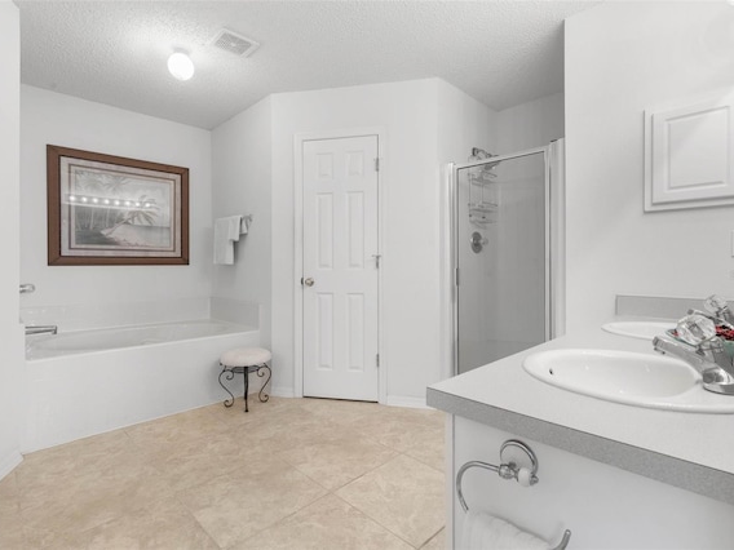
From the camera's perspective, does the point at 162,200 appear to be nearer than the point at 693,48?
No

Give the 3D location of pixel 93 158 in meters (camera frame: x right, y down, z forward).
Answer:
(-2.24, -0.96, 3.16)

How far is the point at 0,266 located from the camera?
6.04 ft

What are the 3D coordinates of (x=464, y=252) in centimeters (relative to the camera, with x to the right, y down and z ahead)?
(73, -17, 291)

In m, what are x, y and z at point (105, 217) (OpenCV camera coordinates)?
(-2.19, -0.48, 3.24)

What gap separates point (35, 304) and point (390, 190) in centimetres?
285

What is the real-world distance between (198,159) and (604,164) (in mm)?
3419

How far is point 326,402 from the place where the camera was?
9.49ft

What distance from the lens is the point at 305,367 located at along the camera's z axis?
9.85 feet

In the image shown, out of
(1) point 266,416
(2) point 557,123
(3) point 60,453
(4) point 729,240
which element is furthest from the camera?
(2) point 557,123

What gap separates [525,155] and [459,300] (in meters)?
1.09

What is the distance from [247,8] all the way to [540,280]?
2.42 meters

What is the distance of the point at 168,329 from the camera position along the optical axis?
3.44 m

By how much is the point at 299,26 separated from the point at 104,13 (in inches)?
40.7

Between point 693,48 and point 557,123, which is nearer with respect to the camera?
point 693,48

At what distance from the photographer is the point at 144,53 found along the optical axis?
2.45 m

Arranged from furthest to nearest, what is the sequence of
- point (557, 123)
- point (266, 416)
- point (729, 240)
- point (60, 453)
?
point (557, 123) → point (266, 416) → point (60, 453) → point (729, 240)

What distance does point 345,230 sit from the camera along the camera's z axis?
294 cm

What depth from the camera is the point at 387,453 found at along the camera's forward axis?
209cm

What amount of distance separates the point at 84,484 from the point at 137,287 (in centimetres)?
200

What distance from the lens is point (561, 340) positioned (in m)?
1.26

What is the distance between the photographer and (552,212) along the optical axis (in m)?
2.42
